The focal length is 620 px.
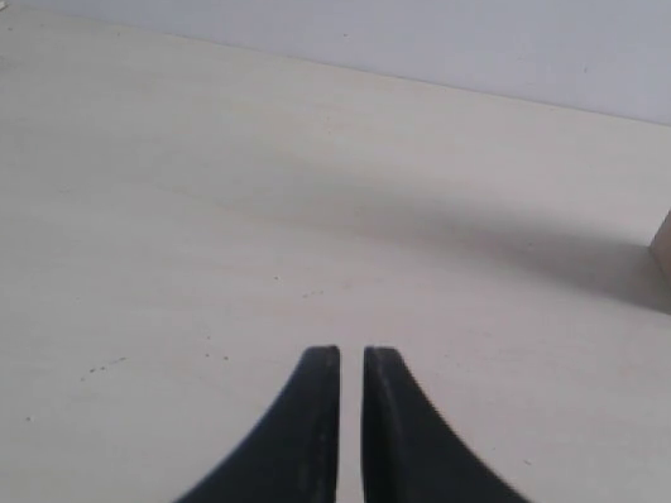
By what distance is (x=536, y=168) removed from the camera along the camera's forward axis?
543mm

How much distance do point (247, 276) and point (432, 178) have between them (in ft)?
0.641

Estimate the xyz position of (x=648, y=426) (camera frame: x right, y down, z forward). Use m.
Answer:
(0.169, 0.094, 0.339)

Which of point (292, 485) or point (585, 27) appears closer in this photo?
point (292, 485)

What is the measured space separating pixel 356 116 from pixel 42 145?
262 mm

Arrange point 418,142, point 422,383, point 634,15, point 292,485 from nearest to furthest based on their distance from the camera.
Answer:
point 292,485, point 422,383, point 418,142, point 634,15

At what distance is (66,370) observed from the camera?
31.2cm

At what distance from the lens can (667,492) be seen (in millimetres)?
310

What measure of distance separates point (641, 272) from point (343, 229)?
0.714 ft

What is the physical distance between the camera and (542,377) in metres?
0.354

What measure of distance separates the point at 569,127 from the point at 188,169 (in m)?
0.386

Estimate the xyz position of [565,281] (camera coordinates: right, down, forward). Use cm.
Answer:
(15.8, 2.0, 42.6)

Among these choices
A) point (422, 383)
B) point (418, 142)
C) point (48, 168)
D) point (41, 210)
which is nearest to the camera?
point (422, 383)

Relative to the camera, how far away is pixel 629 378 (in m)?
0.365

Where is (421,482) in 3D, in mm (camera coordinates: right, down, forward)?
(10, 27, 74)

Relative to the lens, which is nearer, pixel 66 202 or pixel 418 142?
pixel 66 202

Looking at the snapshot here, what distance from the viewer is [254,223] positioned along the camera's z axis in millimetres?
422

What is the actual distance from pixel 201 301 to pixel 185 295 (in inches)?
0.41

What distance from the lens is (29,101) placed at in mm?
501

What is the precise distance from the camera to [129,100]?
1.727 feet

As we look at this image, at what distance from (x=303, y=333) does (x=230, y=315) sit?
4.3 centimetres

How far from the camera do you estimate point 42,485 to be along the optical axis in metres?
0.268
